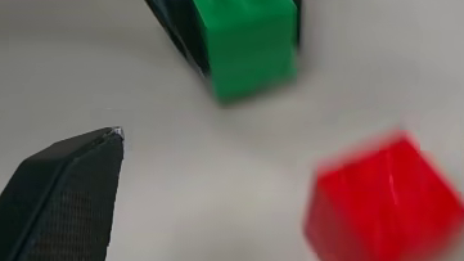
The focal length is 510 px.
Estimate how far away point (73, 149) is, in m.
0.08
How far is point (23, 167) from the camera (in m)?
0.07
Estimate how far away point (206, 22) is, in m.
0.16
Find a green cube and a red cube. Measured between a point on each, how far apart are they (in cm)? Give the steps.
Green cube: at (248, 14), depth ≈ 15.8 cm
Red cube: at (386, 214), depth ≈ 12.1 cm
Offset across the image ≈ 6.2 cm
Depth offset = 15.8 - 12.1 = 3.7 cm
Distance = √(offset across the image² + depth offset²) = √(6.2² + 3.7²) = 7.2 cm
